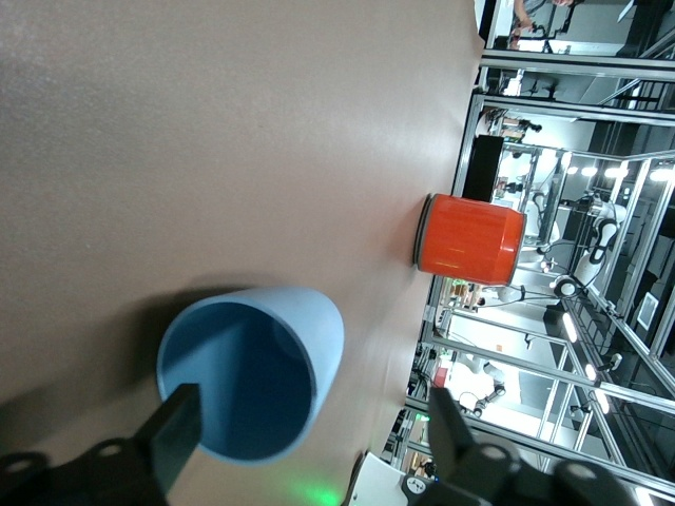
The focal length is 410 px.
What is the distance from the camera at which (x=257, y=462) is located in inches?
6.86

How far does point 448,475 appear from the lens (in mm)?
106

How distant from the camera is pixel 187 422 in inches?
5.47

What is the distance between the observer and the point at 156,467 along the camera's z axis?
117 millimetres

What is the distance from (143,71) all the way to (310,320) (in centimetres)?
12.5

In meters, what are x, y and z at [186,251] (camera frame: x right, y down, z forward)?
(-0.073, -0.003, 0.194)

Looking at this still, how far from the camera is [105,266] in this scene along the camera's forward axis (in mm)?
153

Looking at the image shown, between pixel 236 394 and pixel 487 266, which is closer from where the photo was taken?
pixel 236 394

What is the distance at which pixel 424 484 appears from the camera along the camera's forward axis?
2.609 ft

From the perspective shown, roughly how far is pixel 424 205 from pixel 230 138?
27.26 inches

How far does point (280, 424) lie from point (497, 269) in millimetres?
697

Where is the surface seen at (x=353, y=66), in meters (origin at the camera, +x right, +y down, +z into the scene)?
(0.011, -0.157, 0.335)

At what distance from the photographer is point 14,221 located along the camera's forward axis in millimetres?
120

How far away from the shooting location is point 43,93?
0.392 feet

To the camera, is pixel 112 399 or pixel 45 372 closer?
pixel 45 372

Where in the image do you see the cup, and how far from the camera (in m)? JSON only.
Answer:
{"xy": [253, 375], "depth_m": 0.240}

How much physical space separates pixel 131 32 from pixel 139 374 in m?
0.139

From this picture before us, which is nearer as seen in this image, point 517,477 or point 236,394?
point 517,477
